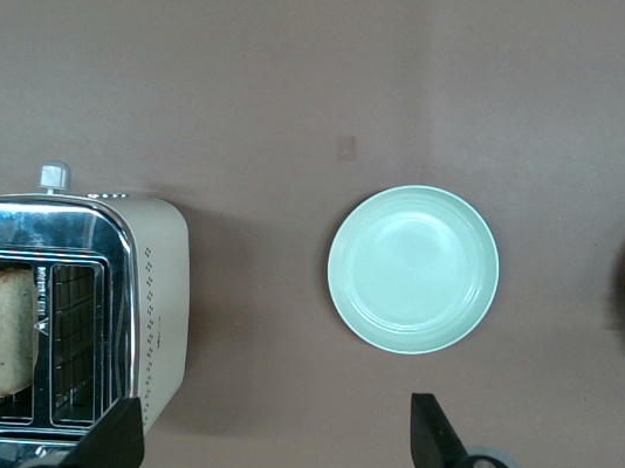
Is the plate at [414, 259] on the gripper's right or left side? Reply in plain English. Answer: Relative to the gripper, the plate at [414, 259] is on the right.
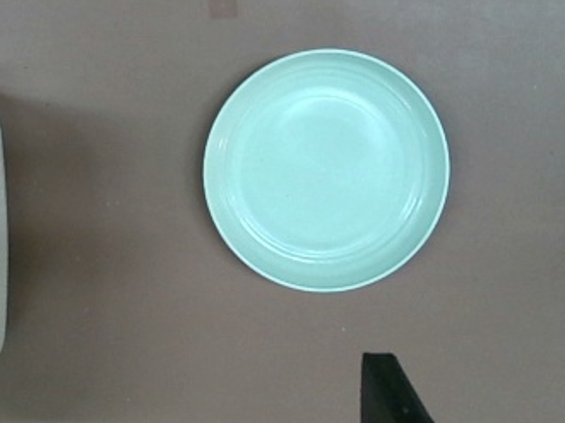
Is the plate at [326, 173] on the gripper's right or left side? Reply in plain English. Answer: Relative to the gripper, the plate at [326, 173] is on the right.
